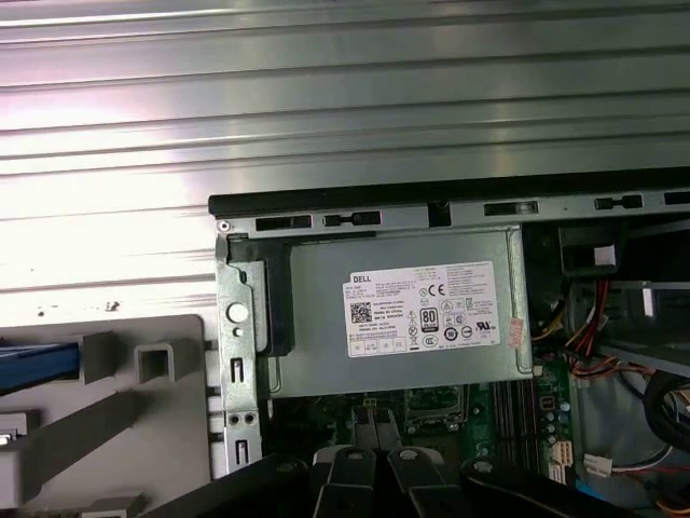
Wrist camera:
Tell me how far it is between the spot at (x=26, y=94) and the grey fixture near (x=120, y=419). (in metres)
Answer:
About 0.299m apart.
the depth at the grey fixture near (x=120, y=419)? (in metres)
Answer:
0.340m, roughly.
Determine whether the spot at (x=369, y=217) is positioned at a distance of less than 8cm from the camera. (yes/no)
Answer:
No
